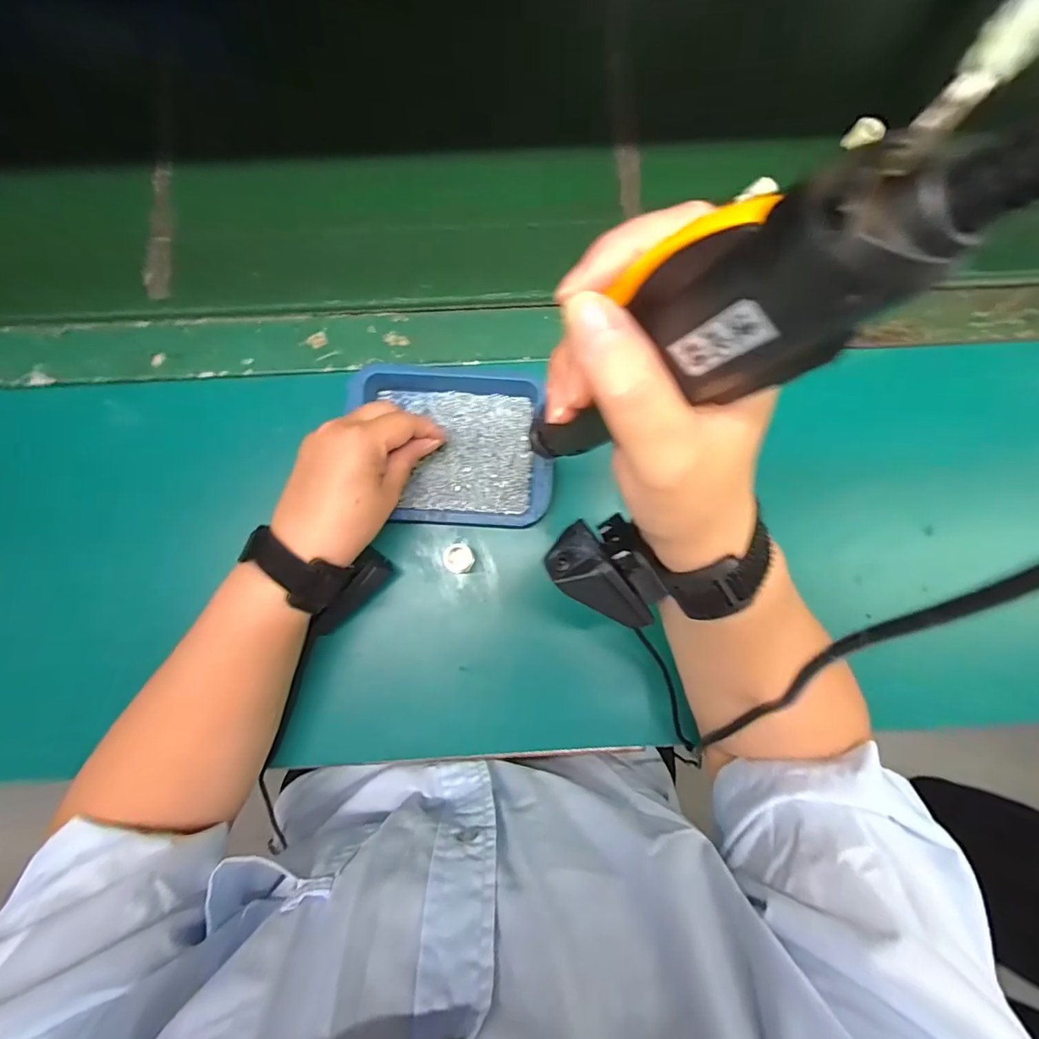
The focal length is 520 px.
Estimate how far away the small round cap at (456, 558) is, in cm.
39.0
